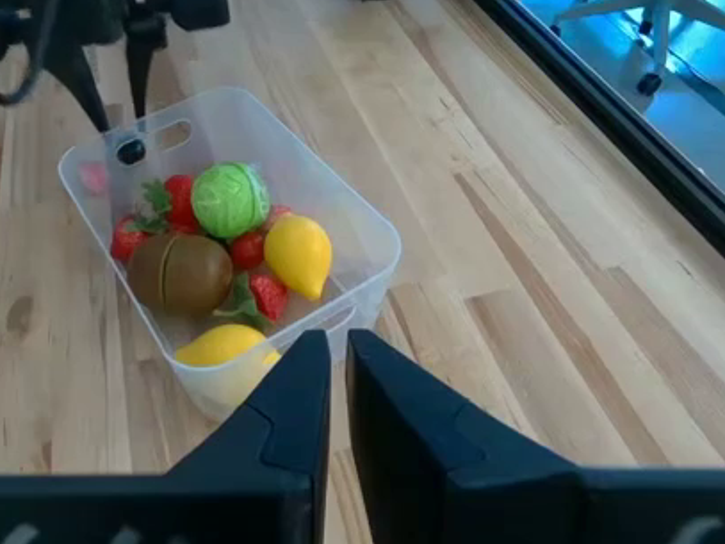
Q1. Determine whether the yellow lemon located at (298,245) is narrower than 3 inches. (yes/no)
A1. yes

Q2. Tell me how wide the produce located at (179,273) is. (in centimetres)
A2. around 6.6 centimetres

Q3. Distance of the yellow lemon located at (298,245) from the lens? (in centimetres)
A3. around 32.9 centimetres

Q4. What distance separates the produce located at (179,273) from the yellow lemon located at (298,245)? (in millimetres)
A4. around 77 millimetres

